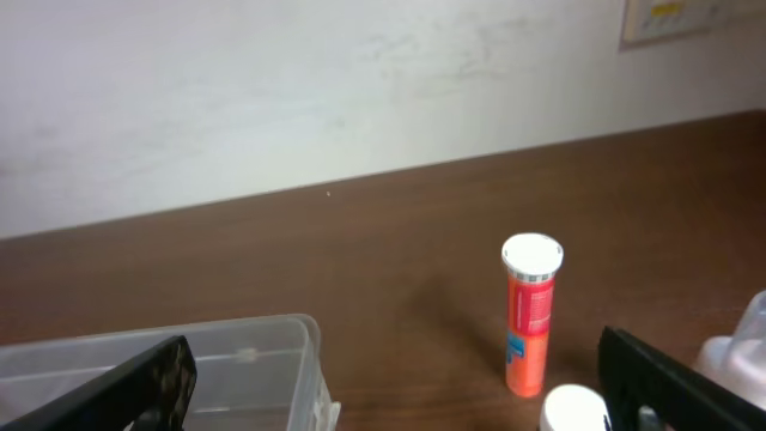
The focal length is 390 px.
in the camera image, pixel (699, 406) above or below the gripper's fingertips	below
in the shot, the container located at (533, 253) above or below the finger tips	above
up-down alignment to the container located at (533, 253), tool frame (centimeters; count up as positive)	-4
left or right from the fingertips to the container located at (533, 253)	right
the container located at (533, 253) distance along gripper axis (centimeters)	13
